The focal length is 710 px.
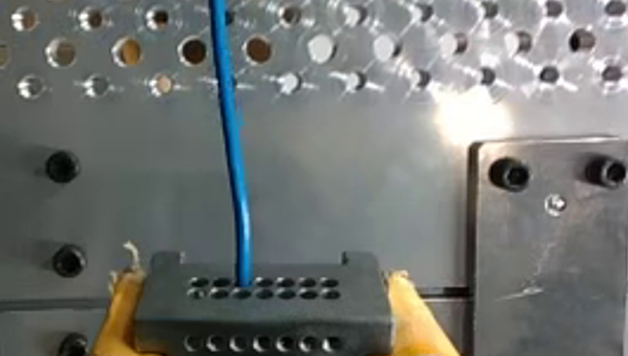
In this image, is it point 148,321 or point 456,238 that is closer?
point 148,321

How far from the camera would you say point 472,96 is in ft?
0.75

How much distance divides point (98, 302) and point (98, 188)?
38 millimetres

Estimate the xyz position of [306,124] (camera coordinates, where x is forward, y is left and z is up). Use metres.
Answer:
(0.225, 0.002, 0.017)

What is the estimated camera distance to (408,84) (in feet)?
0.74

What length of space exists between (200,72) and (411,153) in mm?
71

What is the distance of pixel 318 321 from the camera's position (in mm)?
113

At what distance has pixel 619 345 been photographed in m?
0.24

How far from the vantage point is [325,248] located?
231 mm

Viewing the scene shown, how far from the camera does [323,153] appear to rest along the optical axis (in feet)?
0.74

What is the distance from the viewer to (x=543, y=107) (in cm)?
23.3

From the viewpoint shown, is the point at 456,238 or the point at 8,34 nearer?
the point at 8,34

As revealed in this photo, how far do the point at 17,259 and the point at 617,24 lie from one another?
0.20m

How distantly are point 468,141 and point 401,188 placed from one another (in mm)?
25

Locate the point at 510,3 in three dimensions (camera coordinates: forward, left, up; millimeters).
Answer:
(227, -60, 53)

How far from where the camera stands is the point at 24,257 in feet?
0.72

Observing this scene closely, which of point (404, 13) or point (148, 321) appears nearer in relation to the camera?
point (148, 321)
